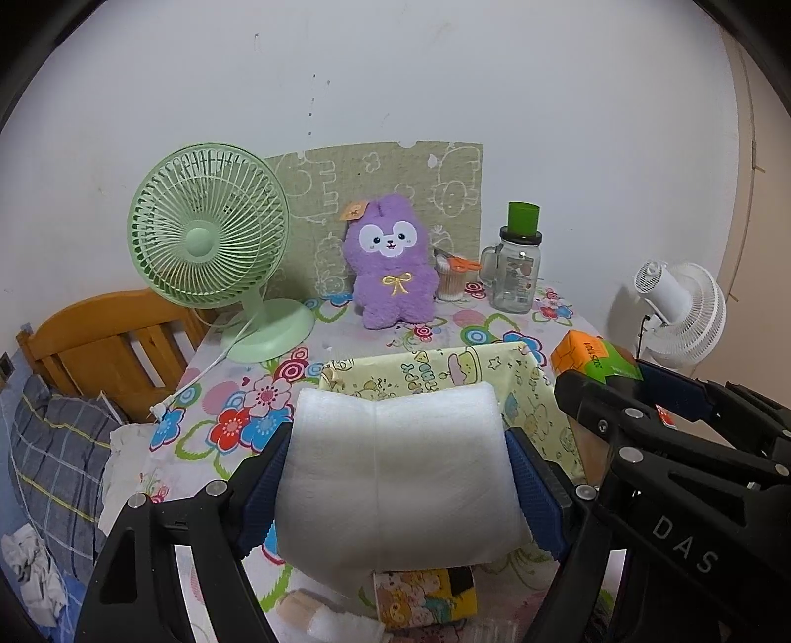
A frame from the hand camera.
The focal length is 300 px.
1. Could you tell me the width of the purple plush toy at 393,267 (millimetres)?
Roughly 130 mm.
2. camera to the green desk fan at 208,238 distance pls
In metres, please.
Roughly 0.274 m from the viewpoint.
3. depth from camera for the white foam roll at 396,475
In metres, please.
The white foam roll at 396,475 sits about 0.095 m away.
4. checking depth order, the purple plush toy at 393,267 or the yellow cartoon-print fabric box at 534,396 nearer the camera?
The yellow cartoon-print fabric box is closer to the camera.
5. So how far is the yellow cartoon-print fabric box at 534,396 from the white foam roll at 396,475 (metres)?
Roughly 0.201 m in a straight line.
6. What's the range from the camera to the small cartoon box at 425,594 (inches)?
About 6.7 in.
